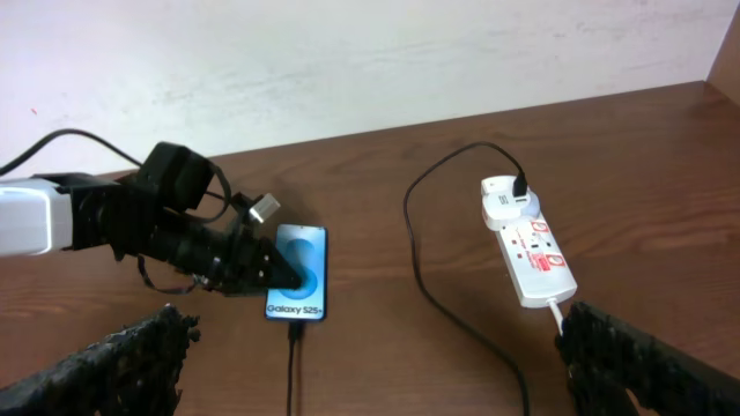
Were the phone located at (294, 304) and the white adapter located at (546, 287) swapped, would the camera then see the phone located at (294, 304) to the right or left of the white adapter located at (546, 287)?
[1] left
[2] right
2
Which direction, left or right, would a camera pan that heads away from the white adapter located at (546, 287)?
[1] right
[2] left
2
